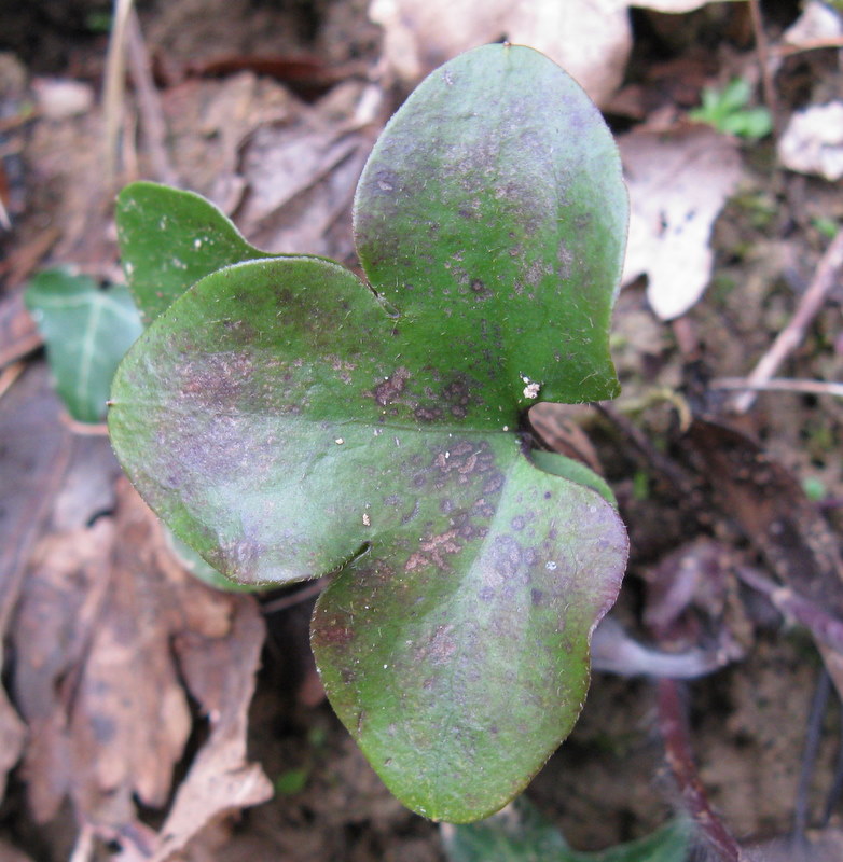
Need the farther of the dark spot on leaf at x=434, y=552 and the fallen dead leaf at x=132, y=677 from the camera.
the fallen dead leaf
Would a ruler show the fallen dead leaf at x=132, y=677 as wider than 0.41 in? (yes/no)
yes
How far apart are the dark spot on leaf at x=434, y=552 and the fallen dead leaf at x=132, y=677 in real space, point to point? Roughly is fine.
roughly 5 cm
